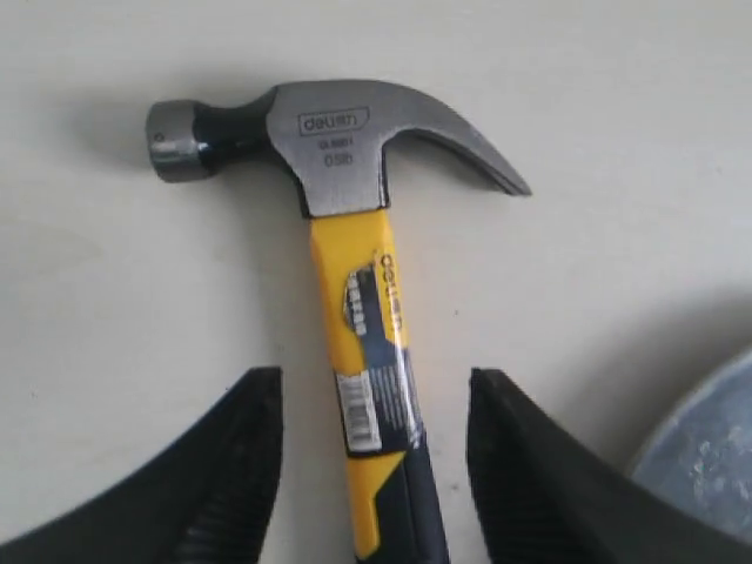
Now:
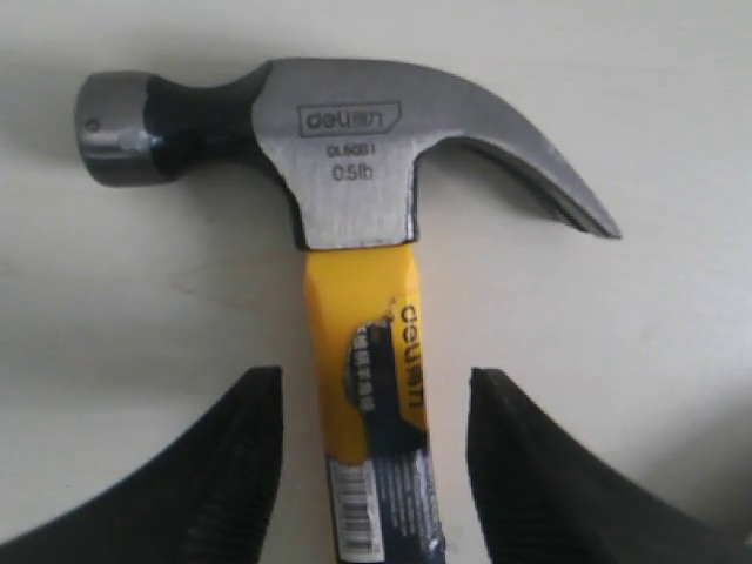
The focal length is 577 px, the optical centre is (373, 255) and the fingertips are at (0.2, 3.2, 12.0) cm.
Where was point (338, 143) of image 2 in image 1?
[327, 139]
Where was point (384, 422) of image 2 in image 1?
[374, 342]
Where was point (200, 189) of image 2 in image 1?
[231, 184]
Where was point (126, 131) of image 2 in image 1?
[181, 140]
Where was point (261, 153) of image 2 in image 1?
[274, 150]
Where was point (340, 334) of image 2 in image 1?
[337, 278]
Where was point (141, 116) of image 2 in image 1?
[191, 130]
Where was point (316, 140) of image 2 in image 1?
[312, 138]
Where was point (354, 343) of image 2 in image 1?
[348, 285]
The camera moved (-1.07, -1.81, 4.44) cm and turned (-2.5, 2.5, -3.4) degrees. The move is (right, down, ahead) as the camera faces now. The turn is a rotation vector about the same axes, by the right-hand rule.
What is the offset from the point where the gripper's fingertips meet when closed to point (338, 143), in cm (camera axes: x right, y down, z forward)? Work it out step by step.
Same point in image 1: (327, 139)
Lens distortion: small
With the camera's turn undone = (327, 139) rotated by (2.5, -2.5, 3.4) degrees = (309, 109)
Shift in y = 109 - 143 = -34 px
Pixels from centre = 109 - 255 = -146 px
Depth = (focal length * move down - pixels from centre * move ahead) / shift = (577 * (-1.81) - (-146) * 4.44) / (-34) = (-1044.37 - (-648.24)) / (-34) = -396.13 / (-34) = 11.7 cm
Right of the camera = (x - centre x) * depth / focal length = (338 - 373) * 11.7 / 577 = -0.7 cm
Down from the camera = (y - centre y) * depth / focal length = (143 - 255) * 11.7 / 577 = -2.3 cm
From the fingertips = (right, down, depth) - fingertips = (-0.7, -2.3, 11.7) - (0.2, 3.2, 12.0) = (-0.9, -5.5, -0.3) cm
Between the fingers? no
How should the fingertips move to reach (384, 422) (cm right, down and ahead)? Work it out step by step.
Same point in image 1: (374, 342)
Lens distortion: small
With the camera's turn undone = (374, 342) rotated by (2.5, -2.5, 3.4) degrees = (344, 316)
Shift in y = 316 - 422 = -106 px
Pixels from centre = 316 - 255 = 61 px
Depth = (focal length * move down - pixels from centre * move ahead) / shift = (577 * (-1.81) - 61 * 4.44) / (-106) = (-1044.37 - 270.84) / (-106) = -1315.21 / (-106) = 12.4 cm
Right of the camera = (x - centre x) * depth / focal length = (384 - 373) * 12.4 / 577 = 0.2 cm
Down from the camera = (y - centre y) * depth / focal length = (422 - 255) * 12.4 / 577 = 3.6 cm
From the fingertips = (right, down, depth) - fingertips = (0.2, 3.6, 12.4) - (0.2, 3.2, 12.0) = (0.0, 0.4, 0.4) cm
Between the fingers? yes
